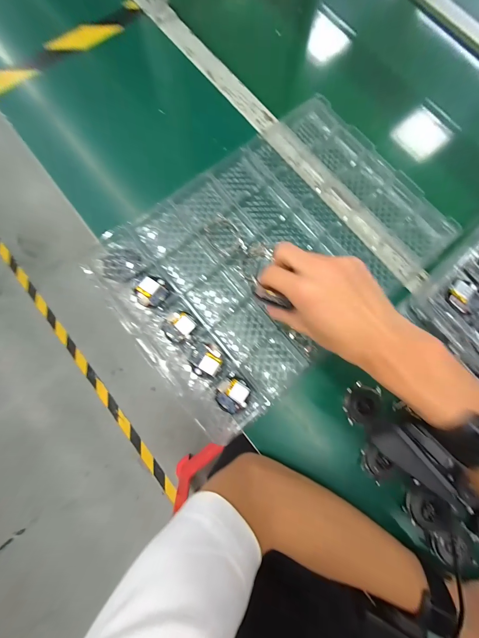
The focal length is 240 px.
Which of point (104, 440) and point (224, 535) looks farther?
point (104, 440)

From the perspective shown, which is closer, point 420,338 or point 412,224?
point 420,338

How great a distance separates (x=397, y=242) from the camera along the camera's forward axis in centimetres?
34.9

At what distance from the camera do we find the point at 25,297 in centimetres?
140.1

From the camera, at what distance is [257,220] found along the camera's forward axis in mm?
357

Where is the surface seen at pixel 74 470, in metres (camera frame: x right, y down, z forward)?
(-0.687, 0.631, 1.004)

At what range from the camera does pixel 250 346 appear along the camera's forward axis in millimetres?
318

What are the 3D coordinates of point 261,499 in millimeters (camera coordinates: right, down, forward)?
(21, 170, 226)

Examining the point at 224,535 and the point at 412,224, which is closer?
the point at 224,535

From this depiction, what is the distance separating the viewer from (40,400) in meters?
1.226

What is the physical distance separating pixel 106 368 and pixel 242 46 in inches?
48.24

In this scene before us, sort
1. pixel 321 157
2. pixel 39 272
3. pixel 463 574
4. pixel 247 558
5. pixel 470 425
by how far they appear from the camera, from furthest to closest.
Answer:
pixel 39 272 > pixel 321 157 > pixel 463 574 > pixel 247 558 > pixel 470 425

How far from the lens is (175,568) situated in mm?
167

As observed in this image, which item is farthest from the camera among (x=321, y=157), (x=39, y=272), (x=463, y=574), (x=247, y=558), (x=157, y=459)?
(x=39, y=272)

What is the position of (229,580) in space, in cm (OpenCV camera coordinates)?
(-0.7, 18.9, 17.4)

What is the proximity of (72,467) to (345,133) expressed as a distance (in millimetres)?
1406

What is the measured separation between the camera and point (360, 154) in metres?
0.371

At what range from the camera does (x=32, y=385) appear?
118.8 cm

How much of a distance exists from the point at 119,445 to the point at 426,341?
1.220 meters

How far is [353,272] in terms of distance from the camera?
194mm

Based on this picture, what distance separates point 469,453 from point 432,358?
7.1 cm

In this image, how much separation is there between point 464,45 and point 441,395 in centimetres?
70.0

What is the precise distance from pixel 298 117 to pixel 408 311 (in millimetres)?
346
